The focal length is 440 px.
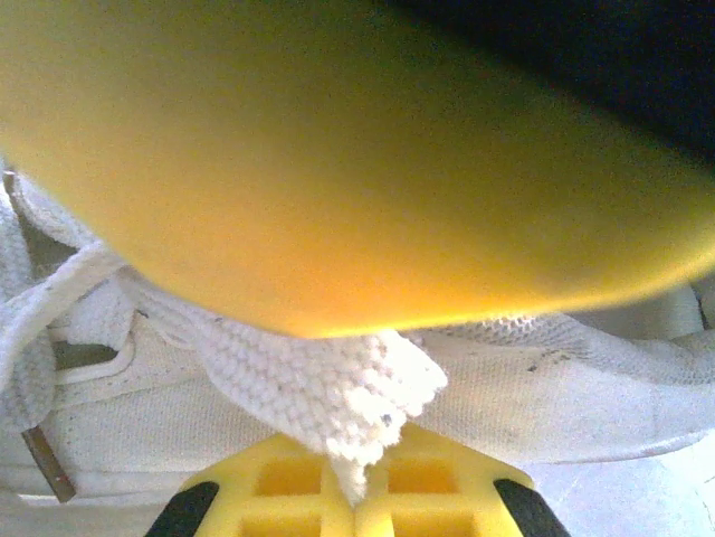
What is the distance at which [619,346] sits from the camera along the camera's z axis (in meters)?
0.083

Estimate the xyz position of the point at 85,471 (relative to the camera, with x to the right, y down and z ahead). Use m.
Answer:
(-0.058, 0.044, 0.094)

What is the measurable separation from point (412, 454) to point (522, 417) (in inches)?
1.12

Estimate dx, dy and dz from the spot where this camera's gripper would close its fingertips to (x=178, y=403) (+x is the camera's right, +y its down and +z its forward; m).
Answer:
(-0.039, -0.006, 0.003)

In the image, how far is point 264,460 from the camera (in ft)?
0.233

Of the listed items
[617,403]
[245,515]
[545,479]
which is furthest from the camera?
[545,479]

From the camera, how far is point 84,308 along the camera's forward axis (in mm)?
94

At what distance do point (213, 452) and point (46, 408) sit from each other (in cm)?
3.5

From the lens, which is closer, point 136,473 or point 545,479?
point 136,473

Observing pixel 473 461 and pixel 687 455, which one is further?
pixel 687 455

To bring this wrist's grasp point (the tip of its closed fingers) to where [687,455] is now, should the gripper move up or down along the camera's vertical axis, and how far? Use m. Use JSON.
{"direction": "down", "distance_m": 0.032}

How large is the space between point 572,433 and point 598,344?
2.3 cm

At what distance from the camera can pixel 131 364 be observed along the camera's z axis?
0.310 ft

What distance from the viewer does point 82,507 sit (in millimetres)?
99

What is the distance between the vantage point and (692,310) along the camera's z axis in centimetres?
12.4

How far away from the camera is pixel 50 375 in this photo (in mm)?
91

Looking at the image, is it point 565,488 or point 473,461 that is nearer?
point 473,461

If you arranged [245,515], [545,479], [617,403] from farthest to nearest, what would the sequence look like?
[545,479]
[617,403]
[245,515]

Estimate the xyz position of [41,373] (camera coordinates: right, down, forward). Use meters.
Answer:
(-0.064, 0.021, 0.090)

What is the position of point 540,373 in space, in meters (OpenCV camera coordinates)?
(0.035, 0.019, 0.081)

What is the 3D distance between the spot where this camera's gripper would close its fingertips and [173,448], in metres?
0.040

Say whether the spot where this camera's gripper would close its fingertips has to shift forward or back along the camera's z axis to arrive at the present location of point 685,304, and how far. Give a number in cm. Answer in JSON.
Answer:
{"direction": "forward", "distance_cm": 3.2}

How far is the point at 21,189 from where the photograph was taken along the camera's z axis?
97 millimetres

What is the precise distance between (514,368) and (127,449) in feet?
0.271

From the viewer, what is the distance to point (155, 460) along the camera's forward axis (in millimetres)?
95

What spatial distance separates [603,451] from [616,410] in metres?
0.014
